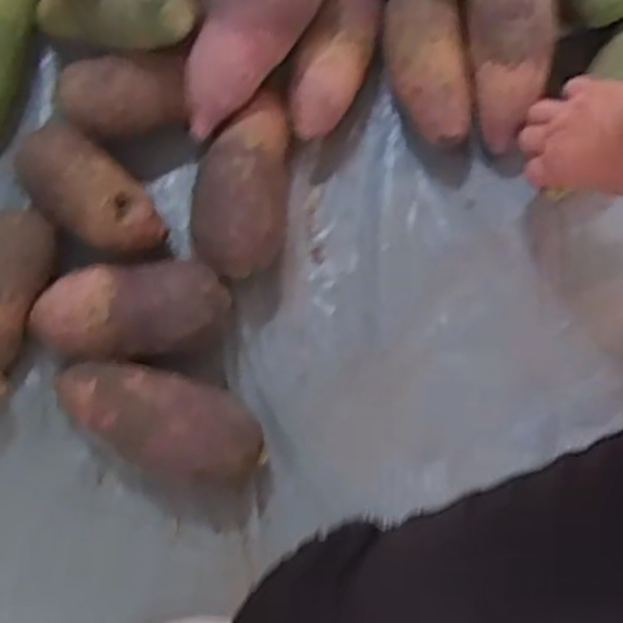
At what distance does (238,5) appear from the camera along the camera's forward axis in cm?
66.3

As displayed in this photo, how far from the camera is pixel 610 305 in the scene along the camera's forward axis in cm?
69.8

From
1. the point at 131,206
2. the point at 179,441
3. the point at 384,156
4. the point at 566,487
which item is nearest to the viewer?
the point at 566,487

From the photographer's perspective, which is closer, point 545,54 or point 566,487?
point 566,487

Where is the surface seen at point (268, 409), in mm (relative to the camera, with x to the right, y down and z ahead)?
(-35, 81, 659)

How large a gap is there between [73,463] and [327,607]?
1.453 ft

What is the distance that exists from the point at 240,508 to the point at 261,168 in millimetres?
274

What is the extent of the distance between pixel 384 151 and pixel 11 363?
0.376 metres

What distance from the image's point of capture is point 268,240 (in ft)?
2.126

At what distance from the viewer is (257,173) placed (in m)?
0.659

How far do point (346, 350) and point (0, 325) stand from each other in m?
0.283

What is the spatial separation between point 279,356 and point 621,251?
0.319 metres

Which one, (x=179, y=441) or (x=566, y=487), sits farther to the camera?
(x=179, y=441)

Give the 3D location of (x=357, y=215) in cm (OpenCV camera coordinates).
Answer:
(4.2, -8.3, 72.7)

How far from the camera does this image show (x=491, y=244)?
0.717 meters

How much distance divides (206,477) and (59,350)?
0.570 ft

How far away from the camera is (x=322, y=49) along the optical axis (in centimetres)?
69.8

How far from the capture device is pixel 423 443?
65.4 centimetres

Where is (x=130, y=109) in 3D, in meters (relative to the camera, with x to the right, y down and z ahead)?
(-0.153, -0.168, 0.708)

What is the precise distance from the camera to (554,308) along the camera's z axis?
0.696 meters

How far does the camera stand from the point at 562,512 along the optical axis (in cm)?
28.4

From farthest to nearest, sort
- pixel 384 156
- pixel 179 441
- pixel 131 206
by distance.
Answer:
pixel 384 156
pixel 131 206
pixel 179 441

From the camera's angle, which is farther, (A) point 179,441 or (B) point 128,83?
(B) point 128,83
